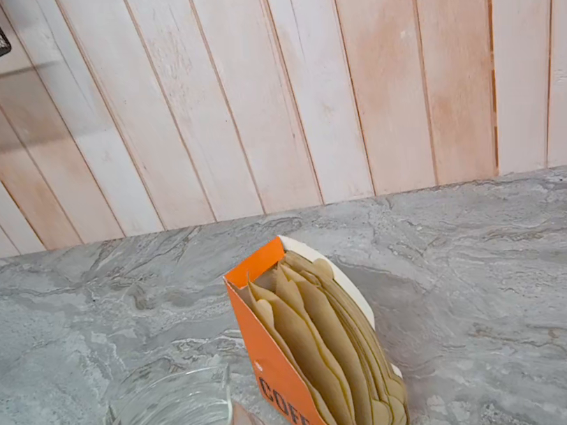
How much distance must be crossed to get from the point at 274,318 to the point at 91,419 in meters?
0.247

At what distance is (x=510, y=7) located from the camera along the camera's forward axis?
427 millimetres

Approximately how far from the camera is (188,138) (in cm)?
57.4

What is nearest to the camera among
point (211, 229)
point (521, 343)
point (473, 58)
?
point (521, 343)

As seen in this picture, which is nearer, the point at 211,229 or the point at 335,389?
the point at 335,389

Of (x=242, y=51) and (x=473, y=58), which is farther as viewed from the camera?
(x=242, y=51)

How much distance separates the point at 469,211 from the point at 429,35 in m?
0.169

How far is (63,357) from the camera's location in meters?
0.506

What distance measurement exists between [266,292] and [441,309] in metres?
0.173

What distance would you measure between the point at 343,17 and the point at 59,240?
1.638 feet

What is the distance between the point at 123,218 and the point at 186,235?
0.332ft

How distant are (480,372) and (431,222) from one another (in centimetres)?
18.4

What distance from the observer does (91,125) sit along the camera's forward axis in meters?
0.595

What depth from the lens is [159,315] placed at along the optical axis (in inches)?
19.95

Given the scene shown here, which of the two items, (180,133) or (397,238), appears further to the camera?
(180,133)

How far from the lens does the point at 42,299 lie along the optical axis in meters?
0.613

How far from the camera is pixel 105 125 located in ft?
1.938

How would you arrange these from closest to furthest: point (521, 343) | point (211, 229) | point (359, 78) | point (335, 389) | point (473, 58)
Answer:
point (335, 389) → point (521, 343) → point (473, 58) → point (359, 78) → point (211, 229)

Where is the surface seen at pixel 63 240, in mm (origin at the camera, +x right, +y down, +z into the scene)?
(-314, 41, 705)

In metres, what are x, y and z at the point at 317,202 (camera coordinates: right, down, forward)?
(0.043, -0.010, 0.578)

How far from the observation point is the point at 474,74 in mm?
463

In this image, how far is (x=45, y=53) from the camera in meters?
0.561

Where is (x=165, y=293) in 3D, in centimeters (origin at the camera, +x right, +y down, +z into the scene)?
(-13.1, 8.7, 53.7)
